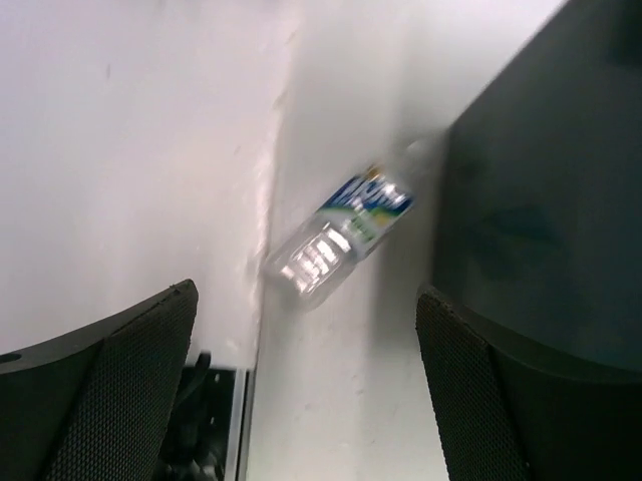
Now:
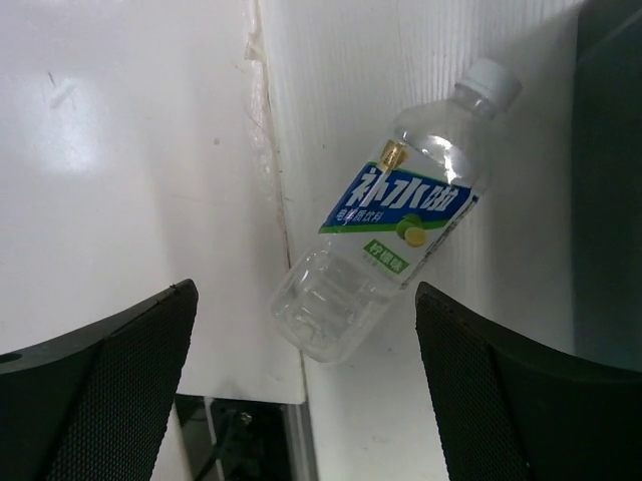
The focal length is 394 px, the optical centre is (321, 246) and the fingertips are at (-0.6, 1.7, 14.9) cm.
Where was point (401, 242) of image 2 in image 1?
[372, 222]
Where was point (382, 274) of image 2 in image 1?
[358, 239]
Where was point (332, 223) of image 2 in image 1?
[330, 205]
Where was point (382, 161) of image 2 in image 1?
[366, 175]
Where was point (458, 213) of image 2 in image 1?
[403, 213]
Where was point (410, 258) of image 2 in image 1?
[376, 233]
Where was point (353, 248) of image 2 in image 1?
[343, 220]
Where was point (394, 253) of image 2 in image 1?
[367, 227]
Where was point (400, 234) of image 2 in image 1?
[372, 217]
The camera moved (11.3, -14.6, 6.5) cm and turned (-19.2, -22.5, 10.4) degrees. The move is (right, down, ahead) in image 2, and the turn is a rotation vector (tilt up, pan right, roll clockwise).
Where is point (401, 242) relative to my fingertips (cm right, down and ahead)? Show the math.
In image 1: (372, 222)
Lens distortion: small
With the camera's turn undone = (372, 222) rotated by (19.2, 22.5, -10.4) degrees = (541, 37)
Disparity in y = 37 - 242 = -205 px
Pixels from centre = 37 - 246 = -209 px
Depth = (focal length × move down - pixels from centre × move ahead) / disparity = (394 × (-14.6) - (-209) × 6.5) / (-205) = (-5752.4 - (-1358.5)) / (-205) = -4393.9 / (-205) = 21.4 cm
Right of the camera = (x - centre x) × depth / focal length = (401 - 321) × 21.4 / 394 = 4.3 cm
Down from the camera = (y - centre y) × depth / focal length = (242 - 246) × 21.4 / 394 = -0.2 cm
Offset = (right, down, depth) - fingertips = (4.3, -0.2, 21.4) - (-0.6, 1.7, 14.9) = (4.9, -1.9, 6.5) cm
Is that point where the fingertips would close? no
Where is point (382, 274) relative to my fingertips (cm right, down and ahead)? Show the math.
In image 1: (358, 239)
Lens distortion: small
With the camera's turn undone = (358, 239) rotated by (19.2, 22.5, -10.4) degrees = (523, 65)
Disparity in y = 65 - 274 = -209 px
Pixels from centre = 65 - 246 = -181 px
Depth = (focal length × move down - pixels from centre × move ahead) / disparity = (394 × (-14.6) - (-181) × 6.5) / (-209) = (-5752.4 - (-1176.5)) / (-209) = -4575.9 / (-209) = 21.9 cm
Right of the camera = (x - centre x) × depth / focal length = (382 - 321) × 21.9 / 394 = 3.4 cm
Down from the camera = (y - centre y) × depth / focal length = (274 - 246) × 21.9 / 394 = 1.6 cm
Offset = (right, down, depth) - fingertips = (3.4, 1.6, 21.9) - (-0.6, 1.7, 14.9) = (4.0, -0.1, 7.0) cm
Is that point where the fingertips would close? no
